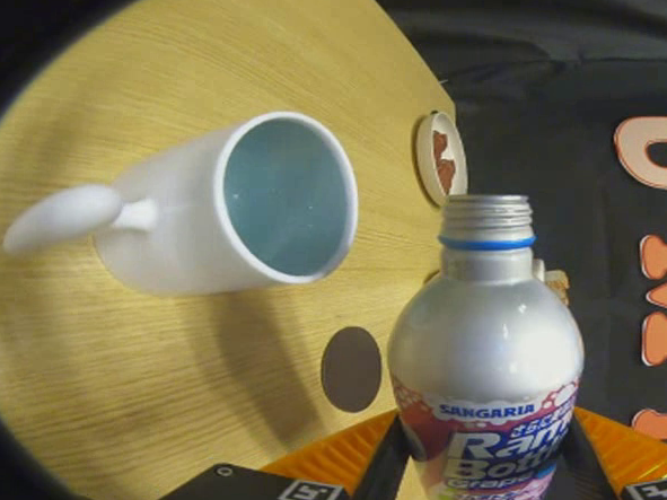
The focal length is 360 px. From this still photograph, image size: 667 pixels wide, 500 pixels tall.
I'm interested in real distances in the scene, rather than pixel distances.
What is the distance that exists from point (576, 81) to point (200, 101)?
2.829 feet

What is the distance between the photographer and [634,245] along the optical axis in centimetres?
52.9

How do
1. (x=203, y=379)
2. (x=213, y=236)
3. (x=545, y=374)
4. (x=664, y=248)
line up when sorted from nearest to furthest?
(x=545, y=374), (x=213, y=236), (x=203, y=379), (x=664, y=248)

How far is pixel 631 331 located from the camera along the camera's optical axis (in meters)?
0.506

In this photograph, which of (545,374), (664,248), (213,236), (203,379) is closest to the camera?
(545,374)

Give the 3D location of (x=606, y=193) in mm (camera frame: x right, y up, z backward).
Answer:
(538, 148, -578)

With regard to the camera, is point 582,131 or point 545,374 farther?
point 582,131

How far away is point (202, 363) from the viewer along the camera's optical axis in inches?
7.77

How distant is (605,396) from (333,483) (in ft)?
2.368

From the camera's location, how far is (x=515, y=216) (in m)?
0.093

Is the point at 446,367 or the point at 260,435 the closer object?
the point at 446,367

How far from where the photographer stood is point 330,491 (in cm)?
7.6

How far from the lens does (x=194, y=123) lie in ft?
0.680

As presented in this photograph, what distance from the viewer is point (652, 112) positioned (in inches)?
20.88

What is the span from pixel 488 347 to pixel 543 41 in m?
0.990

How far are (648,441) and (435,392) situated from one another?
0.256 feet

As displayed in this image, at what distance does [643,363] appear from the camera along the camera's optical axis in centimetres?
47.7

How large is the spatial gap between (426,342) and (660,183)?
0.771 meters

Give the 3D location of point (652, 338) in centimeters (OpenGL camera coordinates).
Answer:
(59.4, -19.5, -47.4)

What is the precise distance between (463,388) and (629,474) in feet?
0.198

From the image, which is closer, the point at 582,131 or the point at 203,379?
the point at 203,379

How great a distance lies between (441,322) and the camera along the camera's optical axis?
0.323ft

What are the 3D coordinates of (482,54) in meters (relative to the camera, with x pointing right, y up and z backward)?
(0.326, 0.605, -0.772)
